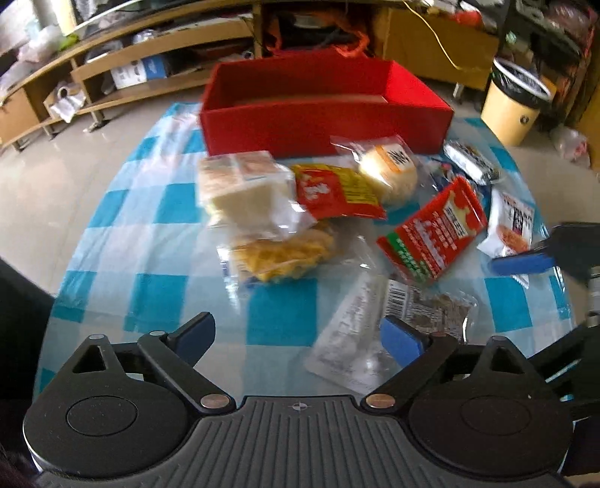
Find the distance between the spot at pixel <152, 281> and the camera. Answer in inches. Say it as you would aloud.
Nine inches
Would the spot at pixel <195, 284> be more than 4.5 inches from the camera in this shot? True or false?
True
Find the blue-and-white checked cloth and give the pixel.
<157, 210>
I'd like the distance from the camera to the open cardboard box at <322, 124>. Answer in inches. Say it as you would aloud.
Ten inches
